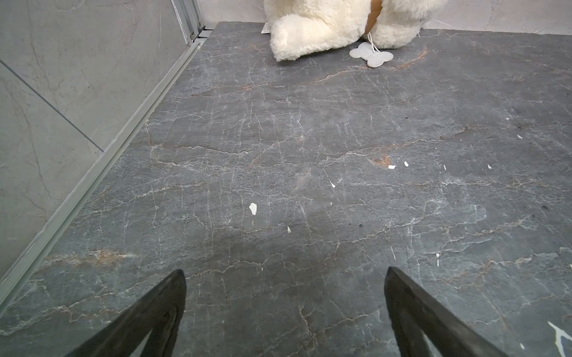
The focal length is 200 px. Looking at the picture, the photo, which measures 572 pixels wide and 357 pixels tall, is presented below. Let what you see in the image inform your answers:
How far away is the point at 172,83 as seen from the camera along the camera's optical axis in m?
0.273

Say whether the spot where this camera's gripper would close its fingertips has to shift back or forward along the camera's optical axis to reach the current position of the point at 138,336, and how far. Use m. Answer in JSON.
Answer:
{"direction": "back", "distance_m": 0.028}

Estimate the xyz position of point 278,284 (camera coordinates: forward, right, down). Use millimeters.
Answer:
(137, -5, 71)

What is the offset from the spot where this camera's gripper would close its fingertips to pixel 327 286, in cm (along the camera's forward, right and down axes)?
(4.0, 2.8, 2.1)

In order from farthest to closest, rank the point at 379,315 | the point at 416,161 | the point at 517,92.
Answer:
1. the point at 517,92
2. the point at 416,161
3. the point at 379,315

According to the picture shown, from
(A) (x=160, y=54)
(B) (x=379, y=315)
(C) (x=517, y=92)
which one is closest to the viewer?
(B) (x=379, y=315)

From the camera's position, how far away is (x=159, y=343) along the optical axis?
8.0cm

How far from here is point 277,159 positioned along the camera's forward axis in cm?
19.5

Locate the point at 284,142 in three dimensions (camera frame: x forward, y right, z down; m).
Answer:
(0.207, 0.000, -0.030)

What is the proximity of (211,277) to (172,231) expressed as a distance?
4.9 cm

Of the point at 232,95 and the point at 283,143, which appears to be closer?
the point at 283,143

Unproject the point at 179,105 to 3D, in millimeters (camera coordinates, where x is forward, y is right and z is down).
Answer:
(243, -129, -77)

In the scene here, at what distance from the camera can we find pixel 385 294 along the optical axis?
96 mm

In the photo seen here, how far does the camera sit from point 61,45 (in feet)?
0.694

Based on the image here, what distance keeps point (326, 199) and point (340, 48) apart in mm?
246

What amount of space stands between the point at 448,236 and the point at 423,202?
0.029 metres

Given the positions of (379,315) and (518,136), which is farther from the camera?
(518,136)

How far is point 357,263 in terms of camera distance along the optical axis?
143 mm

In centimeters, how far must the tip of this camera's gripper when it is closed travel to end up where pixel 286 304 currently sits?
4.6

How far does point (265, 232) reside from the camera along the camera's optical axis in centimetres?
15.7

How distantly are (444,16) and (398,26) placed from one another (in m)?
0.159

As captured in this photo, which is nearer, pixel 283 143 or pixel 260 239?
pixel 260 239

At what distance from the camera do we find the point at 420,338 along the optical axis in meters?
0.080

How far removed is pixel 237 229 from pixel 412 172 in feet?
0.529

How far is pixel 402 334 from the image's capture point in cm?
8.3

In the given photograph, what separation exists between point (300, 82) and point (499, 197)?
227mm

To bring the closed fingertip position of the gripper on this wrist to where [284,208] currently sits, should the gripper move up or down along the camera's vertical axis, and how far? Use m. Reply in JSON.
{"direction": "up", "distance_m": 0.023}
